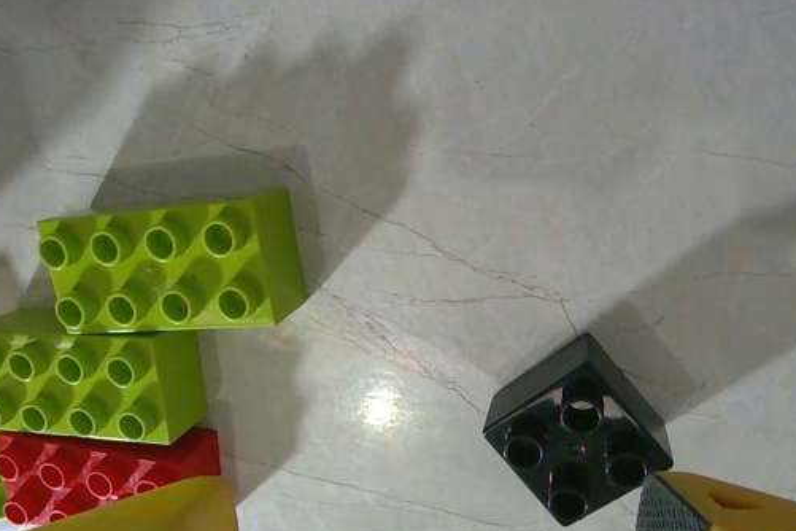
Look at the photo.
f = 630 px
Suppose the image is mirrored so that its top and bottom trade places. Is the lime green lego located at (193, 264) then on the right or left side?
Left.
If the lime green lego located at (193, 264) were nudged slightly to the left in the image, would the gap between it and the red lego located at (59, 477) in the photo shrink?
Yes.
If someone pokes the left side of the black cube brick located at (571, 423) from the camera's perspective, does it slide farther or closer with respect to the red lego located at (59, 477)?
Farther.
If the robot must leave behind whichever item appears nearer the top of the photo, which of the black cube brick located at (571, 423) or the lime green lego located at (193, 264) does it take?
The black cube brick.
